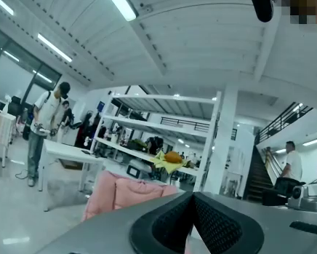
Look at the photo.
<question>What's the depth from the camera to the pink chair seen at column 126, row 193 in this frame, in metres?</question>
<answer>I'd estimate 0.737 m.</answer>
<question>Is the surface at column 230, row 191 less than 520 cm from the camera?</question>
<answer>Yep.</answer>
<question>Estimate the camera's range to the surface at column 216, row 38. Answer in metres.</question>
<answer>I'd estimate 1.256 m.</answer>
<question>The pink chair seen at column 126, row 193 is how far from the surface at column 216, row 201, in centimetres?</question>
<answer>Straight line: 83.2 cm.</answer>
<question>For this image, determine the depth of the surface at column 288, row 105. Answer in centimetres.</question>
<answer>Approximately 224.1 cm.</answer>
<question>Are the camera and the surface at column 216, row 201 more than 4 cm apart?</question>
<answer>Yep.</answer>
